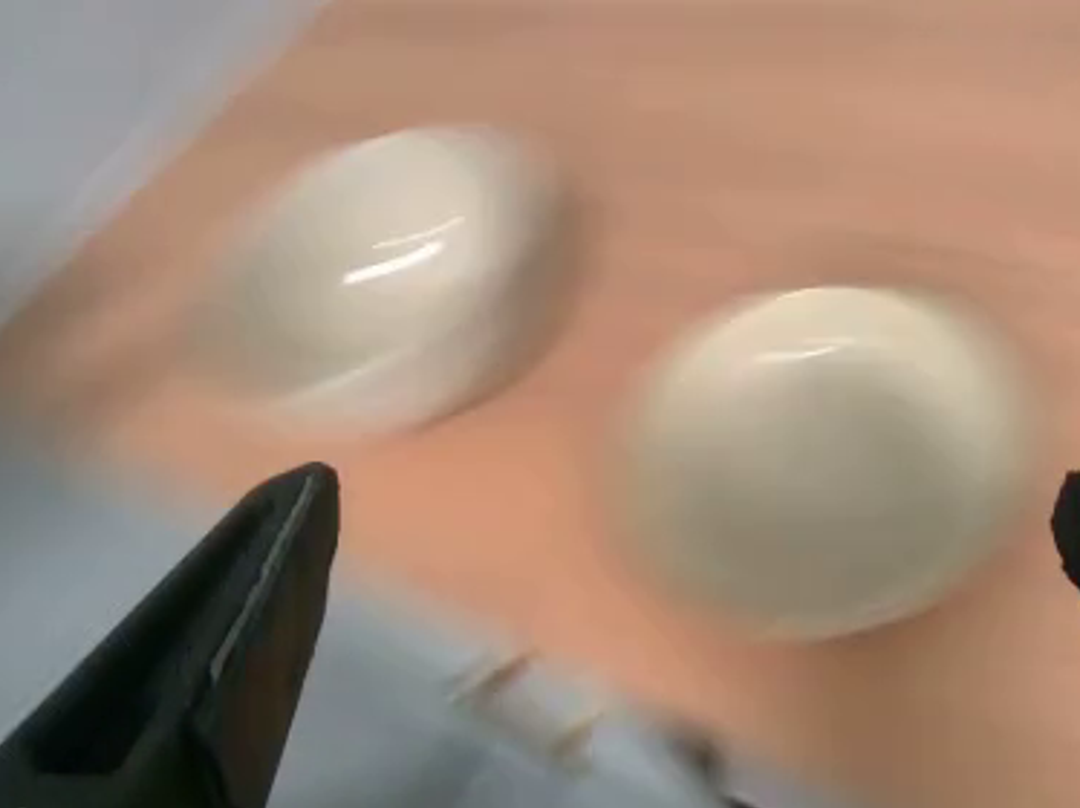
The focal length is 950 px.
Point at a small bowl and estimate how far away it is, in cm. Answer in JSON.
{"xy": [821, 448], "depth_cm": 32.0}
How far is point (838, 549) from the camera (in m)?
0.30
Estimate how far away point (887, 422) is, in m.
0.32
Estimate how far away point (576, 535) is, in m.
0.33
